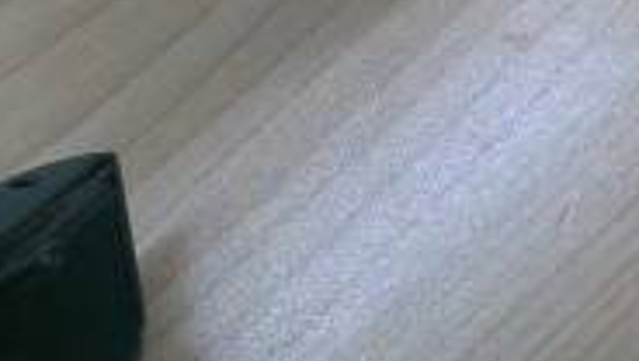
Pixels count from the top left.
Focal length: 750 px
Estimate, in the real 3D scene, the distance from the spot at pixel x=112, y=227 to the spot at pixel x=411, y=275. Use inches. 1.5 inches.
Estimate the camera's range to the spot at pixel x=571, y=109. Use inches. 4.2 inches.
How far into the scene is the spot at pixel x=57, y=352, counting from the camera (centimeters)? 7.7 centimeters.
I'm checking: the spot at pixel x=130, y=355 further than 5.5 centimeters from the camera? Yes.
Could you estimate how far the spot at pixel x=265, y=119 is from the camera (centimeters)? 11.3 centimeters.
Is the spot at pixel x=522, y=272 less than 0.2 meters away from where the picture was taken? Yes.
